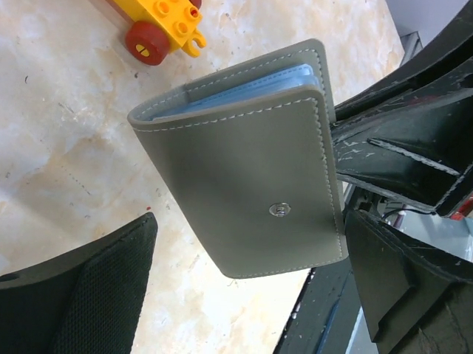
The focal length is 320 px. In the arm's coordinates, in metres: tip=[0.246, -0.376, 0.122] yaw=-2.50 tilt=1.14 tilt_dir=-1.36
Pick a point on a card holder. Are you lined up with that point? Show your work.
Card holder: pixel (247, 177)
Where the gripper would land if lowered straight down: (255, 218)
Offset right in the image ≈ -0.020 m
Offset up in the image ≈ 0.016 m
Image right, in the arm's axes = (cos(yaw), sin(yaw)) = (cos(-2.50), sin(-2.50)) = (-0.801, -0.598)
Image up, in the arm's axes = (-sin(yaw), cos(yaw)) = (0.598, -0.801)
Move = offset right × image right + offset up × image up = -0.020 × (-0.801, -0.598) + 0.016 × (0.598, -0.801) = (0.026, -0.001) m
New position = tip + move = (0.246, -0.376) + (0.026, -0.001) = (0.272, -0.377) m
Distance to move = √(0.026² + (-0.001)²) = 0.026 m
Lined up (within 0.02 m)? 0.026 ≥ 0.02, so no
